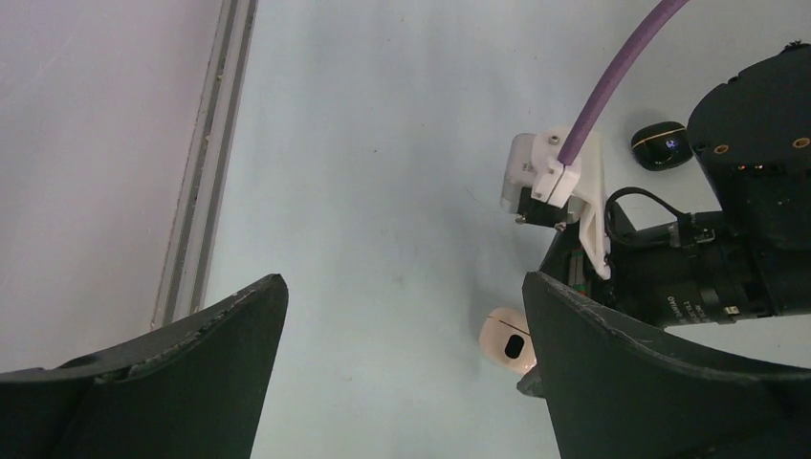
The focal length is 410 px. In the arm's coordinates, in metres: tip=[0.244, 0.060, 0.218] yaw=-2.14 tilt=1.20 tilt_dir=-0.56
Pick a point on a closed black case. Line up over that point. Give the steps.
Closed black case: pixel (660, 145)
Spot straight below the gripper: (414, 333)
Error right in the picture ≈ 0.229 m
Error up in the picture ≈ 0.165 m
Picture right, in the arm's axes = (cos(yaw), sin(yaw)) = (cos(-2.14), sin(-2.14)) = (-0.539, -0.842)
Picture up, in the arm's axes = (-sin(yaw), cos(yaw)) = (0.842, -0.539)
Move = error right × picture right + error up × picture up = 0.229 × (-0.539, -0.842) + 0.165 × (0.842, -0.539) = (0.015, -0.282) m
Target = tip + move = (0.244, 0.060) + (0.015, -0.282) = (0.259, -0.222) m
Length of the move = √(0.015² + (-0.282)²) = 0.282 m
Lined up before moving (within 0.02 m)? 0.282 ≥ 0.02, so no
